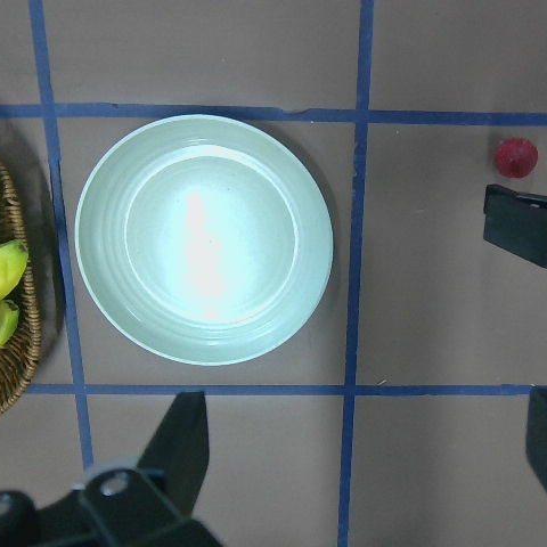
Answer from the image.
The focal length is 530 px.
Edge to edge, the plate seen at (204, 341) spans 19.7 cm.
